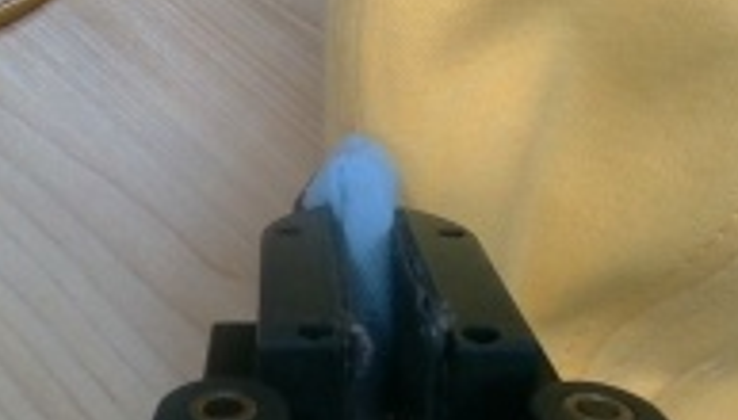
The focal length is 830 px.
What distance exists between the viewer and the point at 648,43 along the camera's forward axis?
13.2 cm

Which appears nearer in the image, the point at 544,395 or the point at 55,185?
the point at 544,395

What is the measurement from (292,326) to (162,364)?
12.8 centimetres

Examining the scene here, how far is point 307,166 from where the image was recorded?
0.236m

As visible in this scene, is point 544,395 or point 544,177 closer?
point 544,395

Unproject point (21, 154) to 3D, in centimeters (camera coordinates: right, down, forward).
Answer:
(-9.1, -1.5, 21.0)

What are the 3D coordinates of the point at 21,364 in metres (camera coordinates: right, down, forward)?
(-0.082, 0.037, 0.188)

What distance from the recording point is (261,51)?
0.248 metres

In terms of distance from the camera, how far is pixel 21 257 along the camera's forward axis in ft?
0.651

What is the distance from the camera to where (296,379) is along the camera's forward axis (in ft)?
0.256

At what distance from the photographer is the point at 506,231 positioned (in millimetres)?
145

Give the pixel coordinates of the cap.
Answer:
(709, 74)

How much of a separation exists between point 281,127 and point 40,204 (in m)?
0.071

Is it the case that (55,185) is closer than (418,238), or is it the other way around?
(418,238)

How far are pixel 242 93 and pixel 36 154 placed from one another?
2.41 inches

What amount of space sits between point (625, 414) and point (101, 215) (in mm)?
165

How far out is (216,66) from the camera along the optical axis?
241mm

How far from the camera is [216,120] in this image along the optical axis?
23.3cm
